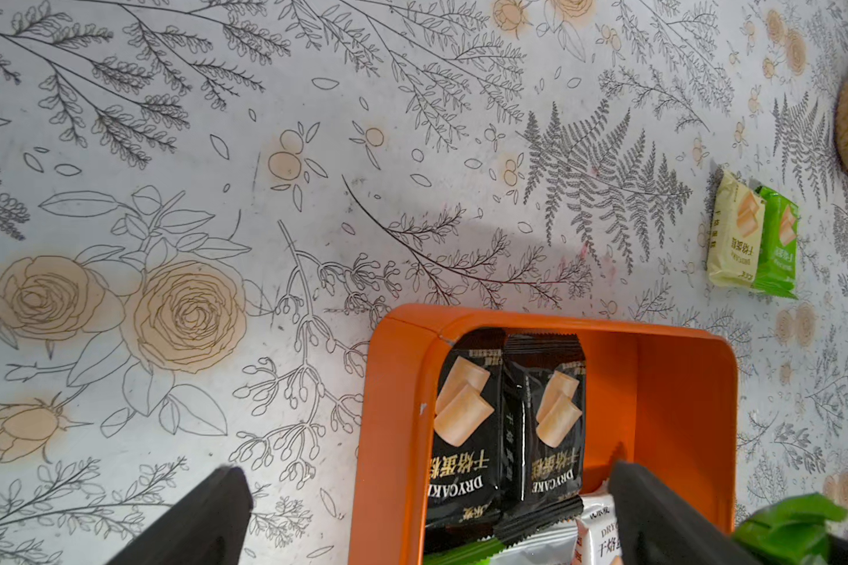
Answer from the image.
Question: How far away is the pale yellow packet near (735, 232) from the hand's fingertips? Give it in centimetres. Round it.
Answer: 31 cm

Question: How far away is the green packet near (776, 241) from the hand's fingertips? Give it in centimetres. Round it.
Answer: 37 cm

